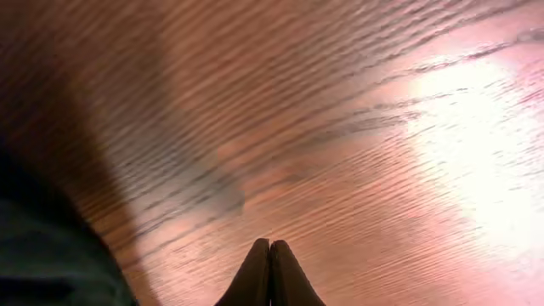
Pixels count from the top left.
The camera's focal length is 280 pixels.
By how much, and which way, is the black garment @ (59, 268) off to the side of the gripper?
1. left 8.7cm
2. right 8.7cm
1
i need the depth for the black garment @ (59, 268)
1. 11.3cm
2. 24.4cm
1
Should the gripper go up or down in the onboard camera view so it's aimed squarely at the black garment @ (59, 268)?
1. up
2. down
2
